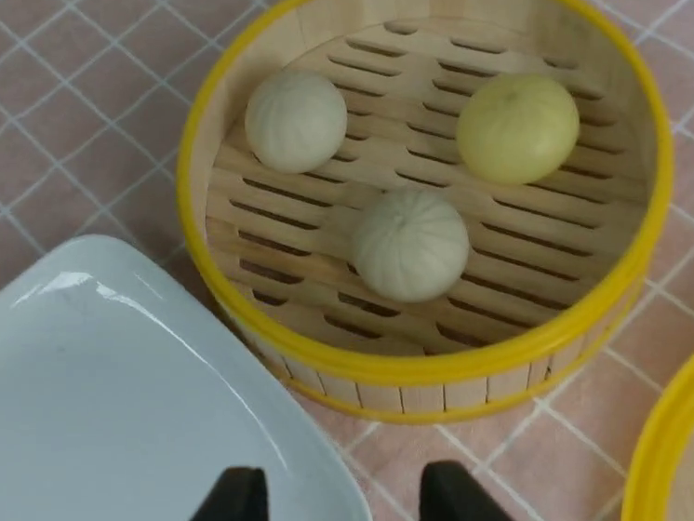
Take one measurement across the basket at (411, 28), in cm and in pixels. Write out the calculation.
Actual size ~ 21.6 cm
Opposite edges: (178, 191), (670, 191)
Apparent size = 670 - 178 = 492 px
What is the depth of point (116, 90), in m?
0.52
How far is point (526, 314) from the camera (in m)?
0.38
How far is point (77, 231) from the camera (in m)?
0.47
